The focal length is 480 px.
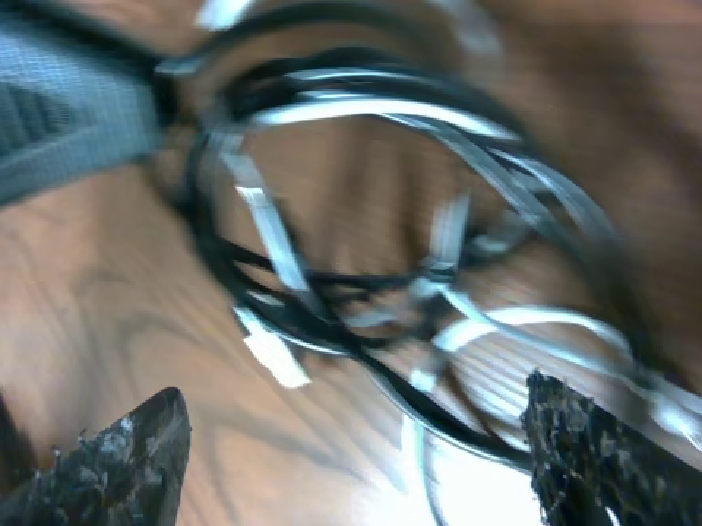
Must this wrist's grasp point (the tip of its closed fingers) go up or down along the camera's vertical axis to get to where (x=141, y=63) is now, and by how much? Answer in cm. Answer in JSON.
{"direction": "up", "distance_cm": 7.7}

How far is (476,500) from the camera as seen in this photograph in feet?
0.517

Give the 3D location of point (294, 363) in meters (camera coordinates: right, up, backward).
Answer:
(-0.025, -0.045, -0.213)

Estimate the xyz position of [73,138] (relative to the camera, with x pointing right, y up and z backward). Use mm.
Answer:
(-58, 26, -98)

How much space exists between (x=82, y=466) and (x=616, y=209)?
14.6 cm

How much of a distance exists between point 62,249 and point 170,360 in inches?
8.53

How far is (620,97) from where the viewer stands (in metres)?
0.145

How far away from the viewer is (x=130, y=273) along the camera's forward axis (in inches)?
13.12

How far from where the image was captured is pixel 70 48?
9.3 centimetres

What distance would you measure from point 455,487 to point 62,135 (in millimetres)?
156

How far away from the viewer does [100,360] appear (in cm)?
34.8

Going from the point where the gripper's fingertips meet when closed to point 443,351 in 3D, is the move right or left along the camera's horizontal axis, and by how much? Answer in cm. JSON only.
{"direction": "right", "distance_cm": 3.5}

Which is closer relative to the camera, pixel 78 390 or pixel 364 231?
pixel 364 231

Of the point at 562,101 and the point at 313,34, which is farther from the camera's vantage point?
the point at 313,34

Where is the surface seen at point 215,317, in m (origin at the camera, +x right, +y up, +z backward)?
(-0.075, -0.030, -0.263)

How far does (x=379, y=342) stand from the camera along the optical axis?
189mm

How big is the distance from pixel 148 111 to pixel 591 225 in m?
0.127

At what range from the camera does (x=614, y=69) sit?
0.481 ft

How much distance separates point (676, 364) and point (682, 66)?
84 mm

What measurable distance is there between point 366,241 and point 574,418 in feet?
0.427

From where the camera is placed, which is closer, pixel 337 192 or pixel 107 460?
pixel 107 460

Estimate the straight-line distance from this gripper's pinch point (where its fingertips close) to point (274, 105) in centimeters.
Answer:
8.0

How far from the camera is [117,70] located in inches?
3.68

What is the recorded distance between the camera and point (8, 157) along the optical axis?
0.101 meters

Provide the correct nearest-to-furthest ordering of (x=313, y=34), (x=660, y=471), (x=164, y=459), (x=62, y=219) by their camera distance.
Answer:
(x=660, y=471), (x=164, y=459), (x=313, y=34), (x=62, y=219)

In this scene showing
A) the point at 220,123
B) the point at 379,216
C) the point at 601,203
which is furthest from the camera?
the point at 379,216

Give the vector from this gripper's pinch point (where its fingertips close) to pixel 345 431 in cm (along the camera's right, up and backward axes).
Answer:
(-0.1, -3.5, -10.0)
